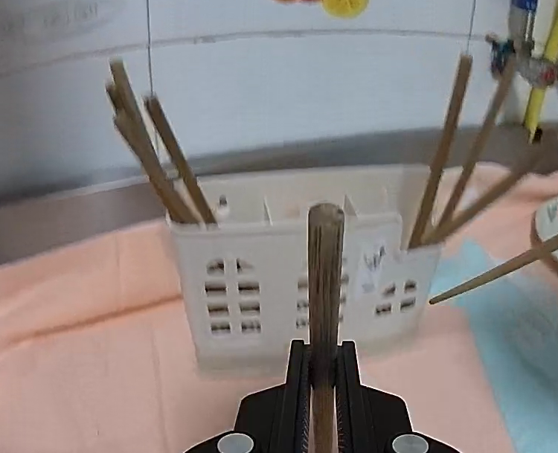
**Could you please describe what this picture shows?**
A gripper's black fingers are around a wooden stick in front of a white plastic caddy holding more sticks, on a surface with a peach covering near a tiled wall.

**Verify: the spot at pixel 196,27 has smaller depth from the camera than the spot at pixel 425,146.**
Yes

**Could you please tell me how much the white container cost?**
Sorry, the photo can't tell me that.

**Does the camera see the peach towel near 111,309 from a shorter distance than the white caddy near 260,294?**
No

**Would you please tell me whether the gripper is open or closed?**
The gripper appears to be closed around a wooden stick.

